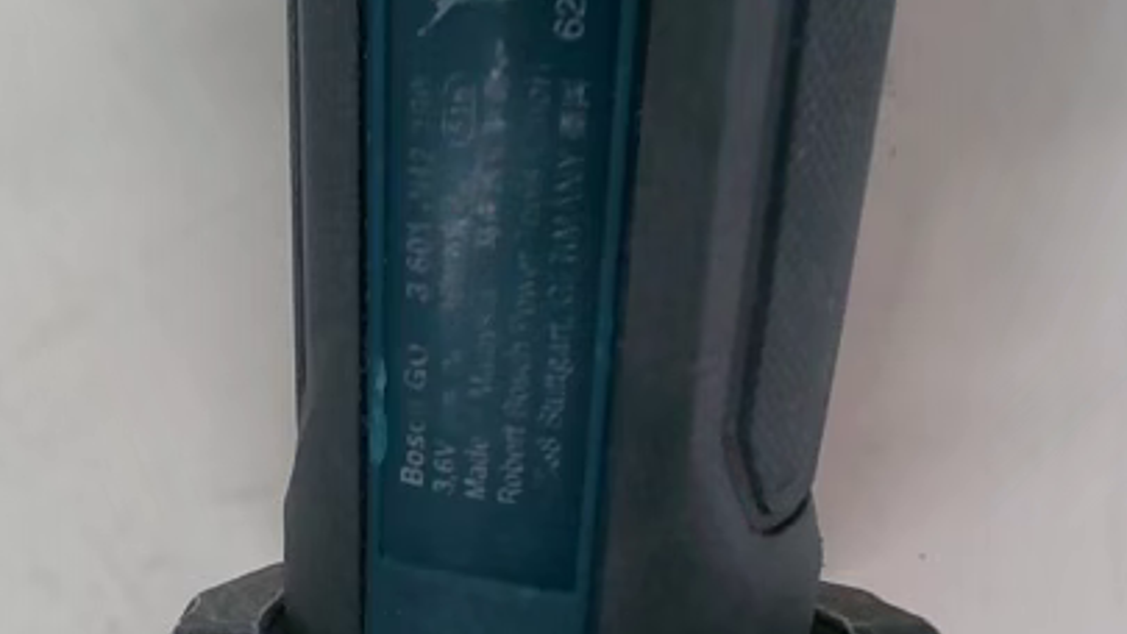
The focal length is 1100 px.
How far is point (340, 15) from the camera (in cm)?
6.3
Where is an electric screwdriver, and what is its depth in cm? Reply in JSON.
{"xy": [591, 37], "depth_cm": 5.8}
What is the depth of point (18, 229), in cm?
9.6
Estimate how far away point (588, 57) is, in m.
0.06
